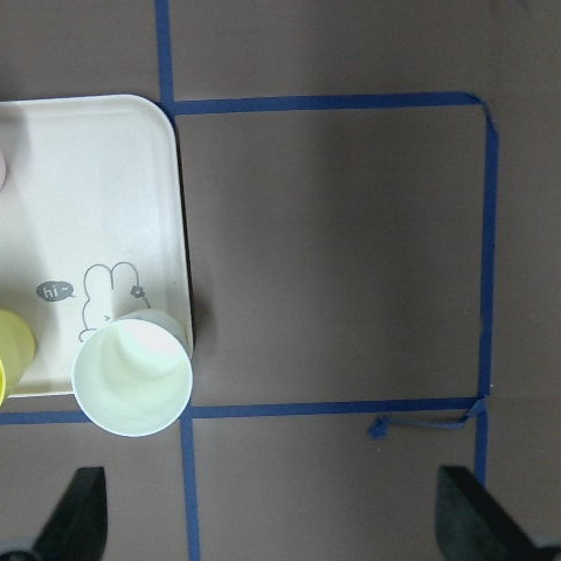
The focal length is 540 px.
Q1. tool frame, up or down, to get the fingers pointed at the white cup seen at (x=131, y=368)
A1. For pointing at the white cup seen at (x=131, y=368), the required vertical shift in gripper coordinates is down.

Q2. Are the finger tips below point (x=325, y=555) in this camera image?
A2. No.

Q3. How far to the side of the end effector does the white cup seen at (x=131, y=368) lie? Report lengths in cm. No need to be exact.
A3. With respect to the gripper tips, the lateral displacement of the white cup seen at (x=131, y=368) is 10 cm to the left.

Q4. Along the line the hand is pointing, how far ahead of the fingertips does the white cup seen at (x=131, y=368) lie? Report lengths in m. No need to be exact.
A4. Counting only the direction the gripper points, the white cup seen at (x=131, y=368) is ahead of the jaw tips by 0.26 m.

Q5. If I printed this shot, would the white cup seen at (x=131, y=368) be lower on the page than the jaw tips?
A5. No.

